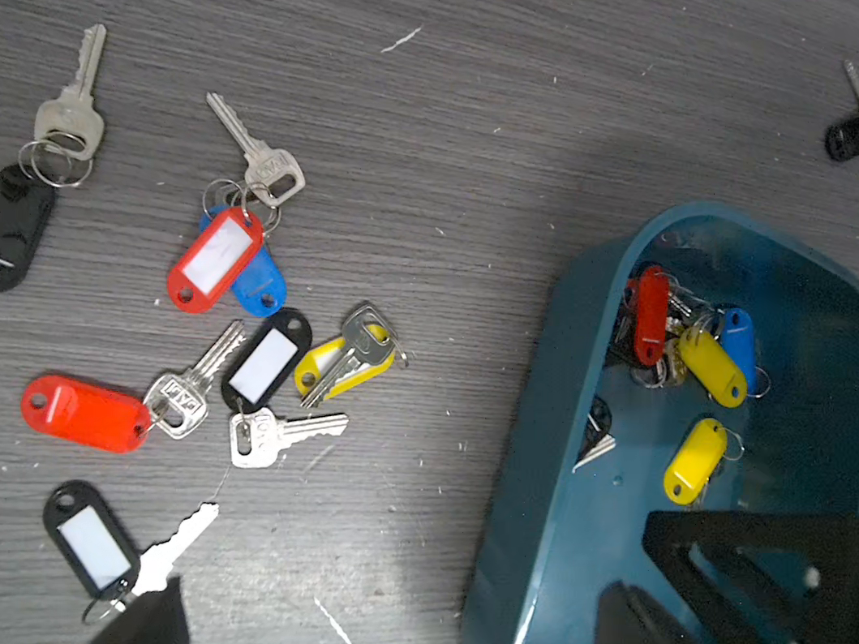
- Were this image turned on its side clockwise, would the black tag at (12, 219) be shown below or above the yellow tag at (704, 358)?
- above
- If the black tag at (12, 219) were pushed farther away from the gripper in the camera view, which side of the gripper would it end up on, right or left?
- left
- To reach the yellow tag at (704, 358) from the image centre, should the gripper move away from or towards the image's left edge?
- away from
- Starting a slow downward pan at the top of the picture, which would a viewer see before the other: the yellow tag at (704, 358) or the black tag at (12, 219)?
- the black tag
- A graduated filter darkens the photo progressively toward its top edge. Which of the black tag at (12, 219) or the yellow tag at (704, 358) gets darkened more?
- the black tag
